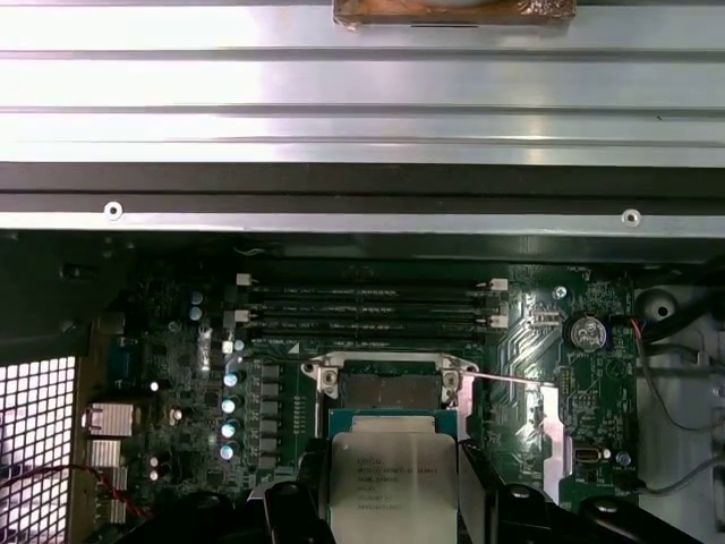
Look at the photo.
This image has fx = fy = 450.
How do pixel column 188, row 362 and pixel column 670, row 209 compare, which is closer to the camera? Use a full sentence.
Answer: Between pixel column 670, row 209 and pixel column 188, row 362, the nearer to the camera turns out to be pixel column 670, row 209.
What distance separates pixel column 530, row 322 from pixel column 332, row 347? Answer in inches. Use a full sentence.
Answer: A straight line from pixel column 530, row 322 to pixel column 332, row 347 would be 4.6 inches long.
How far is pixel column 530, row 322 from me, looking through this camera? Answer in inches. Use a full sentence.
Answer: The z-distance from the camera to pixel column 530, row 322 is 10.3 inches.
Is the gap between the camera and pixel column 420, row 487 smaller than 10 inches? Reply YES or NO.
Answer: YES
